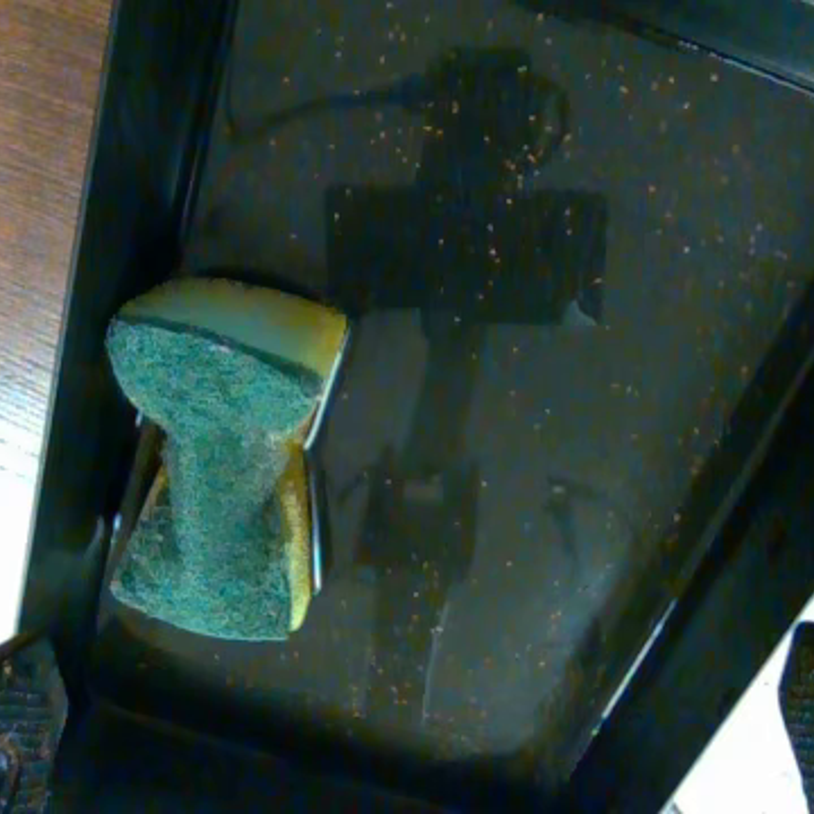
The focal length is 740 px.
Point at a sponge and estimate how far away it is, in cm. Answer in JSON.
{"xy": [227, 349], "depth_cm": 16.9}
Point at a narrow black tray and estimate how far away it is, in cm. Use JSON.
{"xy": [790, 215], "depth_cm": 18.4}
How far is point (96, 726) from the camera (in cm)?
25.2
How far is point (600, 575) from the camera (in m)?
0.227
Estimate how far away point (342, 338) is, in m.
0.195
